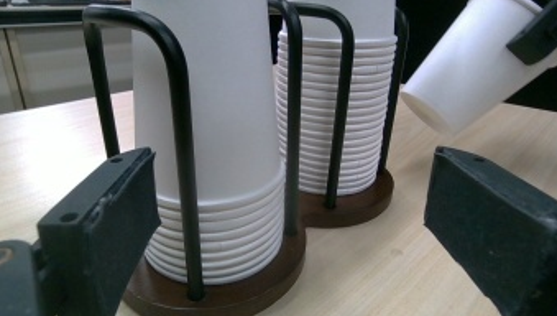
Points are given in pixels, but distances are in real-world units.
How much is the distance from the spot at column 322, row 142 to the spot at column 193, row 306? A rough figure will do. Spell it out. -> Twelve centimetres.
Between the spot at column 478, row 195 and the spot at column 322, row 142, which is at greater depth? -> The spot at column 322, row 142.
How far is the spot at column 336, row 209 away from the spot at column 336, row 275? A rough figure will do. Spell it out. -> Five centimetres.
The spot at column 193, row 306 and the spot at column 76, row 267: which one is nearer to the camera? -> The spot at column 76, row 267.
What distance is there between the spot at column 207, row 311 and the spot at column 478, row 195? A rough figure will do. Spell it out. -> Twelve centimetres.
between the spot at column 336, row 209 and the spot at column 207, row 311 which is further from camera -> The spot at column 336, row 209.
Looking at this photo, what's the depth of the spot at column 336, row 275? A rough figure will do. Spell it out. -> Nineteen centimetres.
